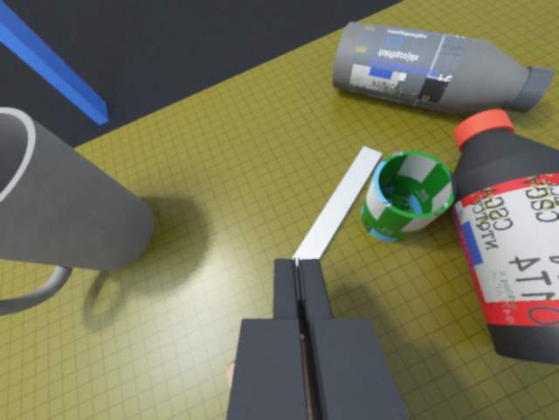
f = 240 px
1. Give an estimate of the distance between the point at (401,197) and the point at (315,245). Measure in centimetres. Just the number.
7.6
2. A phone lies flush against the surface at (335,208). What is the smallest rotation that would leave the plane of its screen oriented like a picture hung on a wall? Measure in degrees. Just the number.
90
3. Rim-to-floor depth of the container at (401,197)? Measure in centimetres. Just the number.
5.1
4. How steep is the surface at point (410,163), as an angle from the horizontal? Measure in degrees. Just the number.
90
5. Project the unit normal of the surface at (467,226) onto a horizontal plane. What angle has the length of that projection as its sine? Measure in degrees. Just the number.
85
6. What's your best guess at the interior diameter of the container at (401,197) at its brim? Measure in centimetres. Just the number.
3.8
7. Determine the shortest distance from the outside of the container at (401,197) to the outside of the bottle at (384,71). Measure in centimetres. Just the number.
7.5
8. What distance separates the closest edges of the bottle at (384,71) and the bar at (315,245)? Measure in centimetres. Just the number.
4.8
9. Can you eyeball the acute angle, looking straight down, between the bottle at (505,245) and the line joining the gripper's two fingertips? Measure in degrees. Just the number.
89
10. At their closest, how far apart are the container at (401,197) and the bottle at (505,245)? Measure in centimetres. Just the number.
1.1
